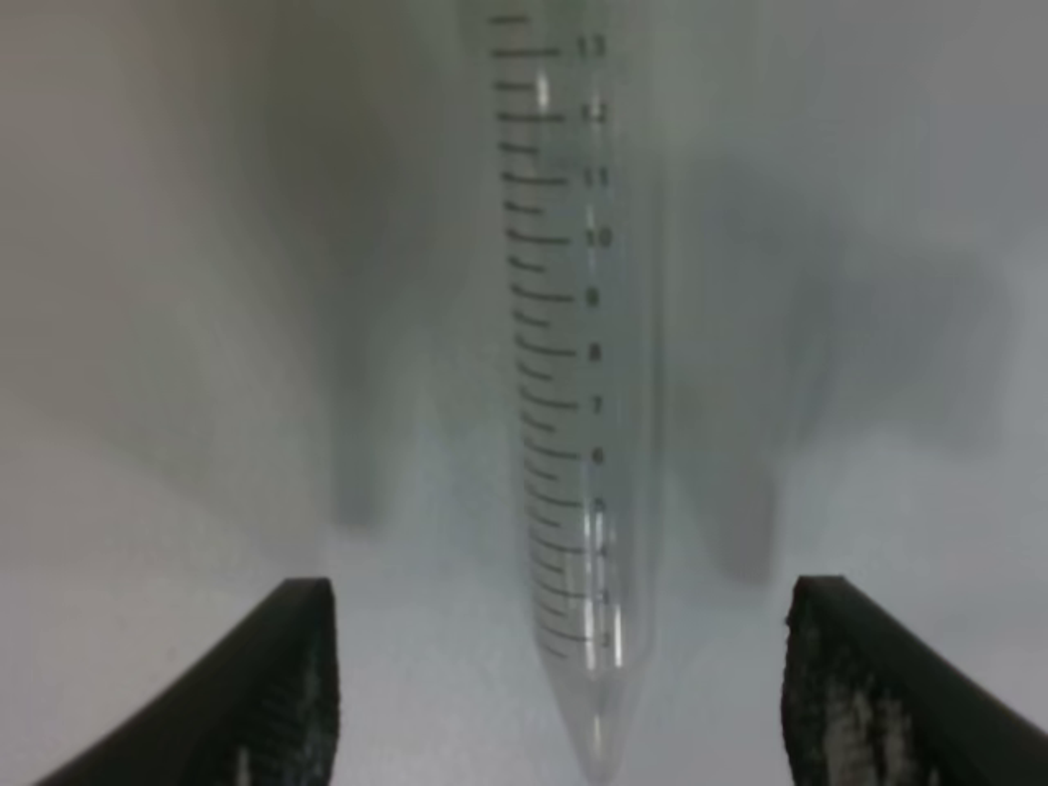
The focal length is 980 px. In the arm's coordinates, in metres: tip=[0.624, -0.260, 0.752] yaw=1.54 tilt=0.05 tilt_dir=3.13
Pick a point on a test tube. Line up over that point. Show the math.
Test tube: at (573, 410)
Where the gripper would land: (553, 574)
Offset right in the image ≈ 0.002 m
Offset up in the image ≈ 0.024 m
Image right, in the arm's axes = (cos(yaw), sin(yaw)) = (cos(1.54), sin(1.54)) = (0.031, 1.000)
Image up, in the arm's axes = (-sin(yaw), cos(yaw)) = (-1.000, 0.031)
Move = offset right × image right + offset up × image up = 0.002 × (0.031, 1.000) + 0.024 × (-1.000, 0.031) = (-0.024, 0.003) m
New position = tip + move = (0.624, -0.260) + (-0.024, 0.003) = (0.600, -0.257) m
Length of the move = √((-0.024)² + 0.003²) = 0.024 m
Already lined up (within 0.02 m)? 0.024 ≥ 0.02, so no
